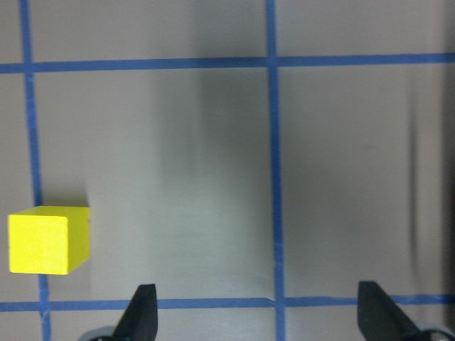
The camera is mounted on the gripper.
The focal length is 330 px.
Input: Is 13 inches more than the distance from the fingertips to the yellow block at pixel 48,239?
[A] No
[B] Yes
Output: [B] Yes
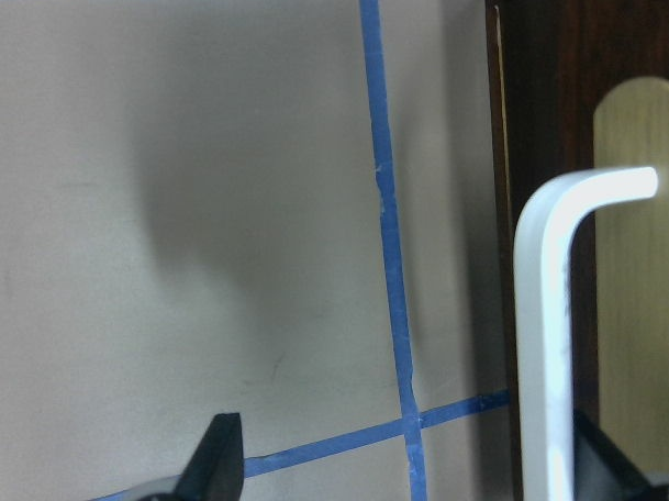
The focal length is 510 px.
Input: Is 5 inches more than the distance from the fingertips to the white handle at pixel 544,337?
[A] Yes
[B] No
Output: [A] Yes
